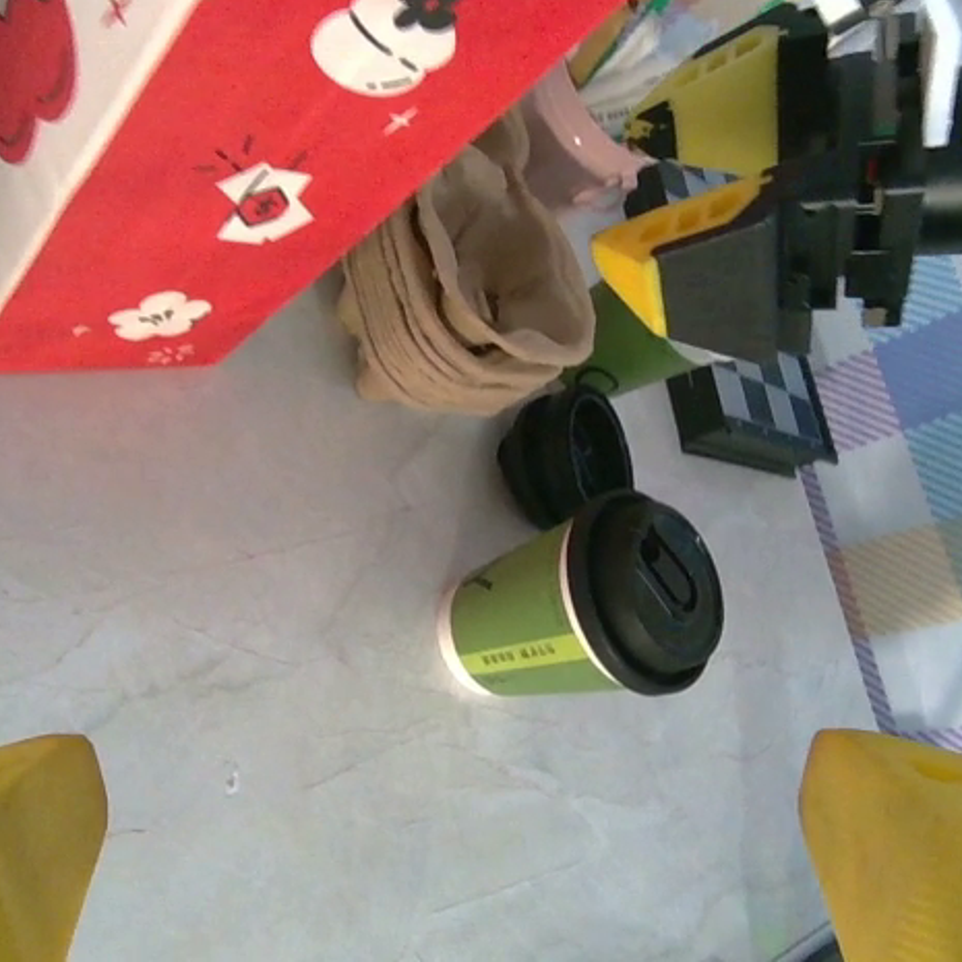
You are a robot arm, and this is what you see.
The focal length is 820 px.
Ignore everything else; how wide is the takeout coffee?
78 mm.

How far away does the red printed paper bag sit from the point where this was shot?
210 mm.

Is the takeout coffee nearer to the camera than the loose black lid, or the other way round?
The takeout coffee.

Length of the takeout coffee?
128 mm.

